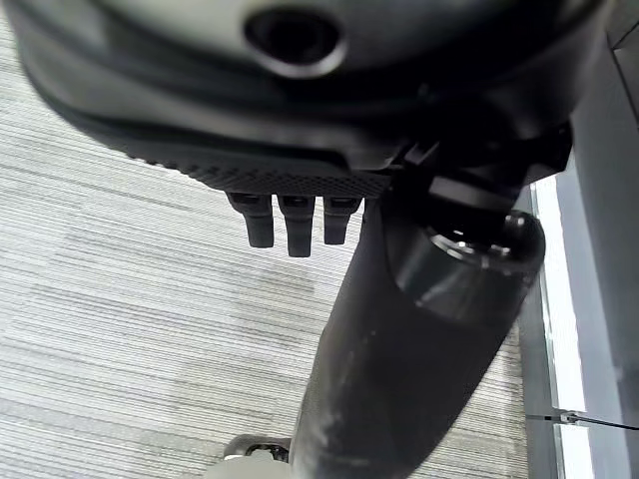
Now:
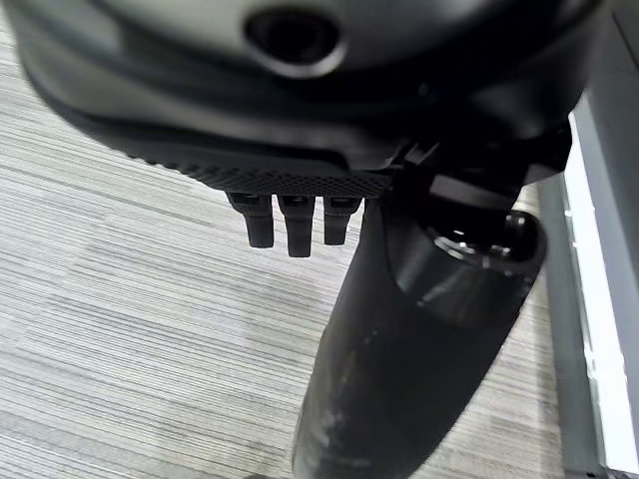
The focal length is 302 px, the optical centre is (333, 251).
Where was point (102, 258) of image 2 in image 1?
[82, 247]
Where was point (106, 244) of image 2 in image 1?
[85, 233]
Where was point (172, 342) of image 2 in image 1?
[158, 324]
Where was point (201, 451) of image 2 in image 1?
[193, 420]
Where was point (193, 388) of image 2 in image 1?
[181, 365]
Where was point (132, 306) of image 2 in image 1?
[115, 292]
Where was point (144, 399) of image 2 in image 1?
[134, 377]
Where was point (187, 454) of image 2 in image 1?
[179, 424]
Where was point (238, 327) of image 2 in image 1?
[223, 307]
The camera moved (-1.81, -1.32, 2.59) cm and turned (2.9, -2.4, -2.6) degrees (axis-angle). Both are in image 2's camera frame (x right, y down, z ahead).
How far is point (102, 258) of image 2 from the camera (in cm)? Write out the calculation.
Same point in image 1: (82, 247)
Lens distortion: small
Without the rotation = (82, 247) rotated by (-2.9, 2.4, 2.6) degrees = (103, 251)
Parallax in y = 251 - 258 = -7 px, too small to triangulate
Depth by eye ≈ 54.9 cm
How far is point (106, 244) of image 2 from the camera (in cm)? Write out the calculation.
Same point in image 1: (85, 233)
Lens distortion: small
Without the rotation = (85, 233) rotated by (-2.9, 2.4, 2.6) degrees = (107, 238)
Parallax in y = 238 - 244 = -6 px, too small to triangulate
Depth by eye ≈ 56.1 cm
